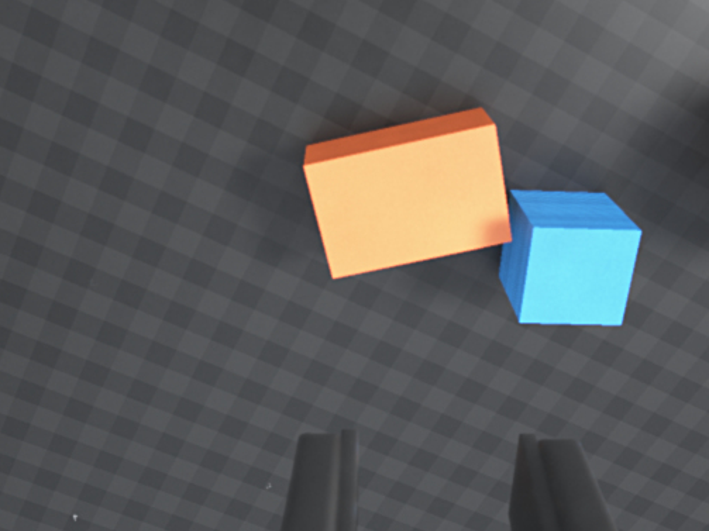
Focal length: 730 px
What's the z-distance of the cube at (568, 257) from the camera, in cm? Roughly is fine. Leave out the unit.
21
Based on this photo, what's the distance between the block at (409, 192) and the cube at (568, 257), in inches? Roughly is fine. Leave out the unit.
2
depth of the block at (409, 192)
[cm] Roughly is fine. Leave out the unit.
22
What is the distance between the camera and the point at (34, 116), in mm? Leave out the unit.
223
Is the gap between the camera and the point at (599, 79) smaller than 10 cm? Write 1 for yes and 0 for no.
0
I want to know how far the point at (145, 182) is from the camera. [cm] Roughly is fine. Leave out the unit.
23
